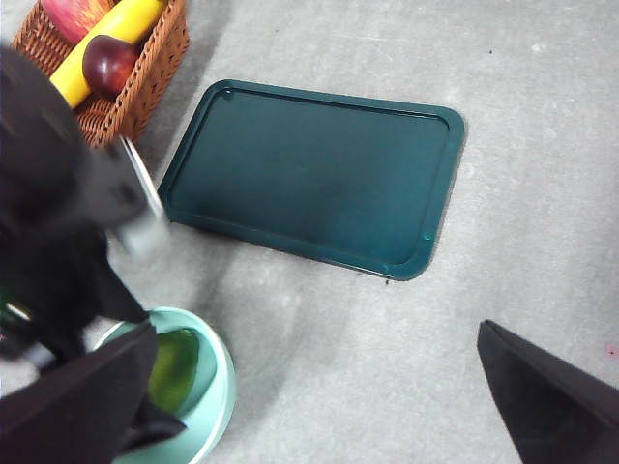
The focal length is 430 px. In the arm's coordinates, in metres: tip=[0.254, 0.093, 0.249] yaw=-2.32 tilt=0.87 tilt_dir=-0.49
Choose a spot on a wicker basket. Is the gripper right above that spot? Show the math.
Wicker basket: at (156, 72)
Spot straight below the gripper: (405, 404)
Gap right in the image: about -0.224 m
Gap up in the image: about 0.324 m
Image right, in the arm's axes = (cos(yaw), sin(yaw)) = (cos(-2.32), sin(-2.32)) = (-0.681, -0.732)
Image up, in the arm's axes = (-sin(yaw), cos(yaw)) = (0.732, -0.681)
Move = gap right * image right + gap up * image up = -0.224 * (-0.681, -0.732) + 0.324 * (0.732, -0.681) = (0.390, -0.057) m
Target = tip + move = (0.254, 0.093) + (0.390, -0.057) = (0.644, 0.036) m
Distance to move = sqrt(0.390^2 + (-0.057)^2) = 0.394 m
Lined up (within 0.02 m)? 0.394 >= 0.02, so no
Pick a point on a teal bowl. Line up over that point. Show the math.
Teal bowl: at (207, 413)
Spot straight below the gripper: (405, 404)
Gap right in the image: about -0.148 m
Gap up in the image: about -0.005 m
Image right, in the arm's axes = (cos(yaw), sin(yaw)) = (cos(-2.32), sin(-2.32)) = (-0.681, -0.732)
Image up, in the arm's axes = (-sin(yaw), cos(yaw)) = (0.732, -0.681)
Move = gap right * image right + gap up * image up = -0.148 * (-0.681, -0.732) + (-0.005) * (0.732, -0.681) = (0.097, 0.112) m
Target = tip + move = (0.254, 0.093) + (0.097, 0.112) = (0.351, 0.205) m
Distance to move = sqrt(0.097^2 + 0.112^2) = 0.148 m
Lined up before moving (within 0.02 m)? 0.148 >= 0.02, so no
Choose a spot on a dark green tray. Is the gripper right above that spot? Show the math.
Dark green tray: at (336, 179)
Spot straight below the gripper: (405, 404)
Gap right in the image: about -0.044 m
Gap up in the image: about 0.190 m
Image right, in the arm's axes = (cos(yaw), sin(yaw)) = (cos(-2.32), sin(-2.32)) = (-0.681, -0.732)
Image up, in the arm's axes = (-sin(yaw), cos(yaw)) = (0.732, -0.681)
Move = gap right * image right + gap up * image up = -0.044 * (-0.681, -0.732) + 0.190 * (0.732, -0.681) = (0.169, -0.097) m
Target = tip + move = (0.254, 0.093) + (0.169, -0.097) = (0.423, -0.004) m
Distance to move = sqrt(0.169^2 + (-0.097)^2) = 0.195 m
Lined up (within 0.02 m)? 0.195 >= 0.02, so no
